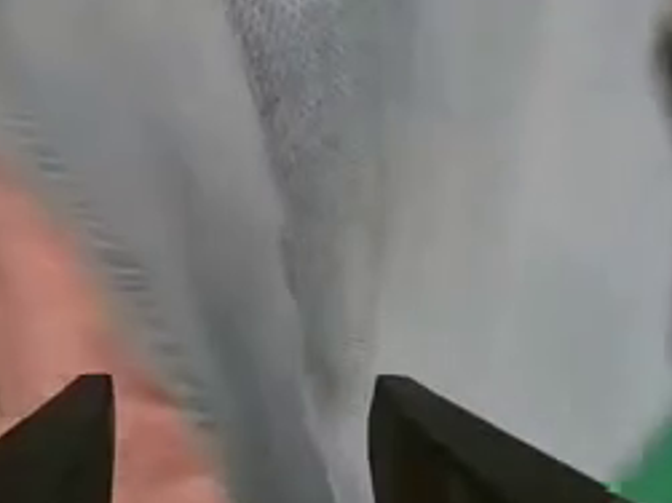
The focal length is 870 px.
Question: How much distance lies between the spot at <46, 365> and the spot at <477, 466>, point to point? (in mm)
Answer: 269 millimeters.

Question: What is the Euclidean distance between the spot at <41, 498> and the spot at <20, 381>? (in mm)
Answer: 298 millimeters.

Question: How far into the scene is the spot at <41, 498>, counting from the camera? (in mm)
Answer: 67 millimeters.

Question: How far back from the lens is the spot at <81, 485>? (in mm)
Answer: 78 millimeters.

